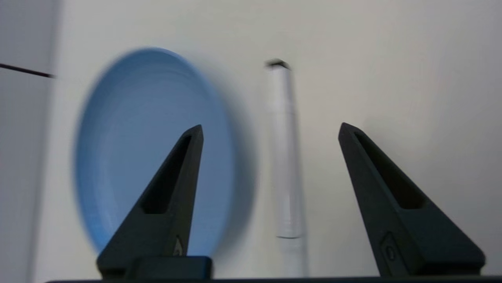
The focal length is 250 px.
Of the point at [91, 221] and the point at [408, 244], the point at [91, 221] is lower.
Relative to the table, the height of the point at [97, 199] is 2.2 centimetres.
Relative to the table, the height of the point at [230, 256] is 0.0 centimetres.
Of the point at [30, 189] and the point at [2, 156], the point at [2, 156] is higher.
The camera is 17.3 centimetres above the table.
